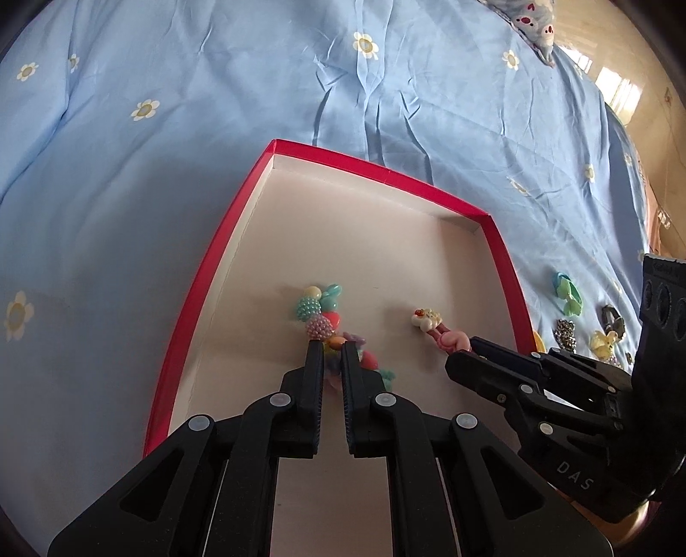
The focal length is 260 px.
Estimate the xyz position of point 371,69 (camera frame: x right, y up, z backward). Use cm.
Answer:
(5.8, 30.1, -28.0)

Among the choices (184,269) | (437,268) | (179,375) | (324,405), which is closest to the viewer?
(179,375)

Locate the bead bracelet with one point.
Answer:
(326, 326)

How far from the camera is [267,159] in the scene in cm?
17.7

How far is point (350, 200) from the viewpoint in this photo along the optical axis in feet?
0.656

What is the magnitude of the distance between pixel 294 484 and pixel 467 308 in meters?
0.157

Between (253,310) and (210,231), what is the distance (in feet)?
0.256

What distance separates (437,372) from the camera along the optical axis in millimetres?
142

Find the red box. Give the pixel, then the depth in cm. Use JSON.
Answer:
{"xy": [206, 274], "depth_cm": 11.4}

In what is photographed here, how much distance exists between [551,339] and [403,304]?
0.170 metres

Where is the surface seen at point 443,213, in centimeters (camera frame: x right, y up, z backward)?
(10.2, 6.3, -21.9)

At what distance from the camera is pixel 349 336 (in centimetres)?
13.5

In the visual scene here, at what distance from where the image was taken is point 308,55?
264 mm

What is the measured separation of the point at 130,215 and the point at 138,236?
0.095 feet

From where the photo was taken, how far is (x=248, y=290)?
0.462ft

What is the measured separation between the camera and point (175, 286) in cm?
14.6

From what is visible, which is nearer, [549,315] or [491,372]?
[491,372]

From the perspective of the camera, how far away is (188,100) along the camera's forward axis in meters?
0.262

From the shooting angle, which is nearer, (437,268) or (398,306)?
(398,306)
